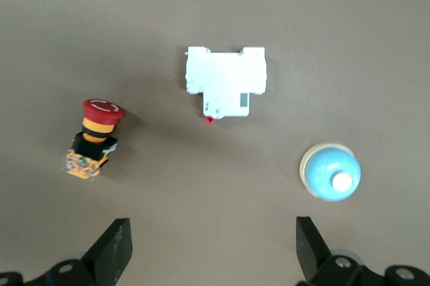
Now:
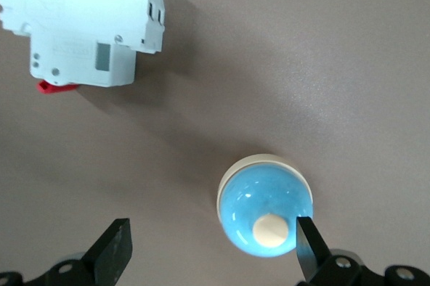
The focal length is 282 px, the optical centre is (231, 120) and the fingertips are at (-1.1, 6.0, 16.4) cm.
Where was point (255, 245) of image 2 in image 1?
[332, 192]
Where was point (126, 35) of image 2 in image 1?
[256, 87]
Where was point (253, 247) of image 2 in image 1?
[331, 194]
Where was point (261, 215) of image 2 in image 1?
[334, 174]
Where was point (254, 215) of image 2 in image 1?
[330, 175]
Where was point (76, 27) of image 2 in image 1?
[229, 86]
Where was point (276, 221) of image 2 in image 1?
[344, 176]
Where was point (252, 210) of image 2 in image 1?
[328, 173]
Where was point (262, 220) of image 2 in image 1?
[336, 176]
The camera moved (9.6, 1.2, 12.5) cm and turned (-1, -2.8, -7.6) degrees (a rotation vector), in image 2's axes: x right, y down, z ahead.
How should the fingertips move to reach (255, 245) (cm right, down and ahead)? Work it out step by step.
Match in image 1: (332, 192)
Lens distortion: small
Corrected for the turn = (332, 192) rotated by (1, 2.8, 7.6) degrees = (337, 202)
Shift in x = 337 − 255 = 82 px
Pixels from centre = 337 − 231 = 106 px
Depth = (focal length × move right − pixels from centre × move ahead) / shift = (282 × 9.6 − 106 × 12.5) / 82 = (2707.2 − 1325) / 82 = 1382.2 / 82 = 16.9 cm
Right of the camera = (x − centre x) × depth / focal length = (255 − 231) × 16.9 / 282 = 1.4 cm
Down from the camera = (y − centre y) × depth / focal length = (245 − 120) × 16.9 / 282 = 7.5 cm
Offset = (right, down, depth) − fingertips = (1.4, 7.5, 16.9) − (-1.1, 6.0, 16.4) = (2.5, 1.5, 0.5) cm
Between the fingers? maybe
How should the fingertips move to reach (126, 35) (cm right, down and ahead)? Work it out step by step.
Match in image 1: (256, 87)
Lens distortion: small
Corrected for the turn = (256, 87) rotated by (1, 2.8, 7.6) degrees = (275, 86)
Shift in x = 275 − 126 = 149 px
Pixels from centre = 275 − 231 = 44 px
Depth = (focal length × move right − pixels from centre × move ahead) / shift = (282 × 9.6 − 44 × 12.5) / 149 = (2707.2 − 550) / 149 = 2157.2 / 149 = 14.5 cm
Right of the camera = (x − centre x) × depth / focal length = (126 − 231) × 14.5 / 282 = -5.4 cm
Down from the camera = (y − centre y) × depth / focal length = (35 − 120) × 14.5 / 282 = -4.4 cm
Offset = (right, down, depth) − fingertips = (-5.4, -4.4, 14.5) − (-1.1, 6.0, 16.4) = (-4.3, -10.4, -1.9) cm
Between the fingers? no
